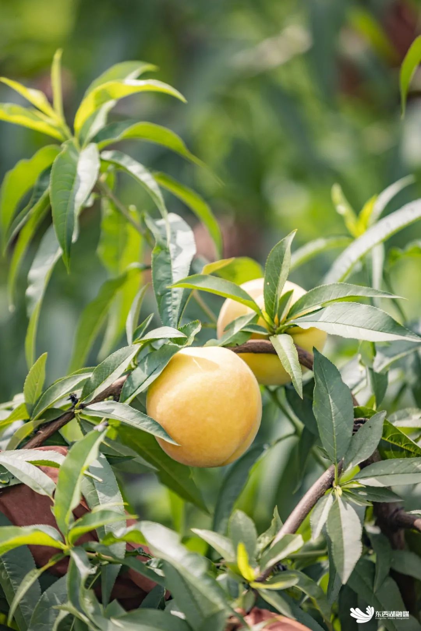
width of the yellow peach at x=206, y=406? (Unit: meters)
0.069
is the dark green leaf at x=71, y=190 over 0.06 m wide
Reply YES or NO.
NO
How much distance separates the camera from the narrow lance-shaped leaf at x=39, y=286? (Unit: meters)
0.695
Which is nearer to us in this shot, the green leaf at x=100, y=497 or the dark green leaf at x=71, y=190?
green leaf
